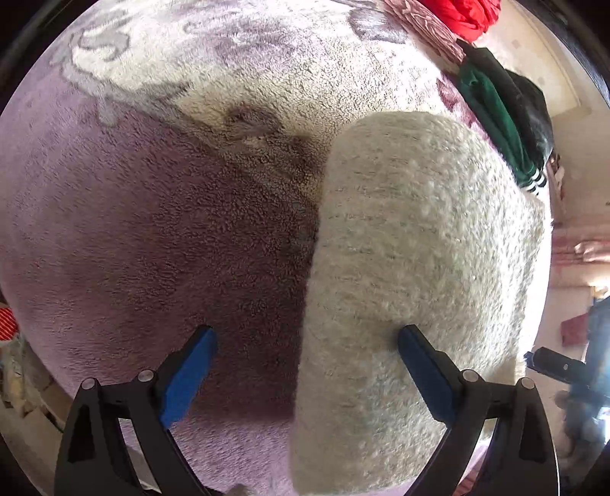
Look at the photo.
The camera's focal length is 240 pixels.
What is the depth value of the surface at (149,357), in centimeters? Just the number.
15.2
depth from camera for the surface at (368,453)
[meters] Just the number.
0.098
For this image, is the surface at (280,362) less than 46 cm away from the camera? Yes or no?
Yes
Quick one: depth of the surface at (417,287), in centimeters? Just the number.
11.4
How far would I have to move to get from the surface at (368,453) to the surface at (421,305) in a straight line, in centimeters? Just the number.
9.4
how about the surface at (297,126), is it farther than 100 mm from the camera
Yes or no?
Yes
